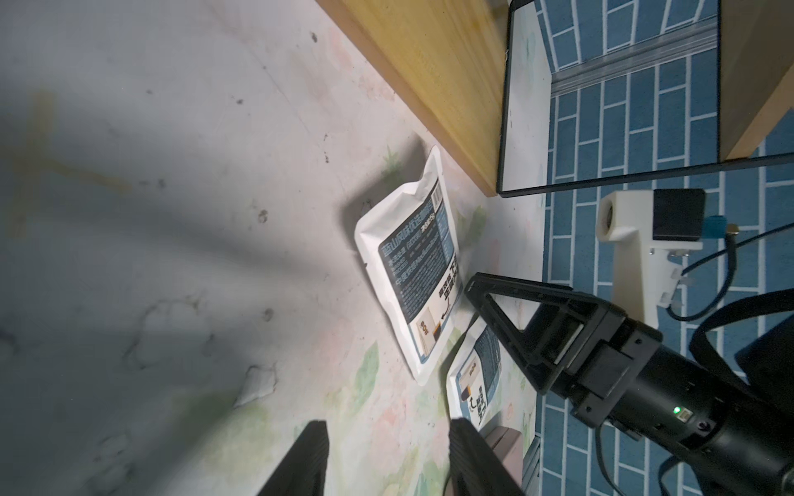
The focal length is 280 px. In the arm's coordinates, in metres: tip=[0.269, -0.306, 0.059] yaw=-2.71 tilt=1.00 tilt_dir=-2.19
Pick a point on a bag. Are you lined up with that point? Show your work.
Bag: at (406, 238)
Where the gripper would land if lowered straight down: (306, 387)
Gap right in the picture ~ 0.056 m
Gap up in the picture ~ 0.061 m
Picture right, in the arm's axes = (cos(yaw), sin(yaw)) = (cos(-2.71), sin(-2.71)) = (-0.908, -0.418)
Picture up, in the arm's axes = (-sin(yaw), cos(yaw)) = (0.418, -0.908)
Move = gap right * picture right + gap up * picture up = 0.056 * (-0.908, -0.418) + 0.061 * (0.418, -0.908) = (-0.025, -0.079) m
New position = tip + move = (0.269, -0.306) + (-0.025, -0.079) = (0.244, -0.385) m
Distance to move = sqrt((-0.025)**2 + (-0.079)**2) = 0.083 m
Lined up (within 0.02 m)? 0.083 >= 0.02, so no
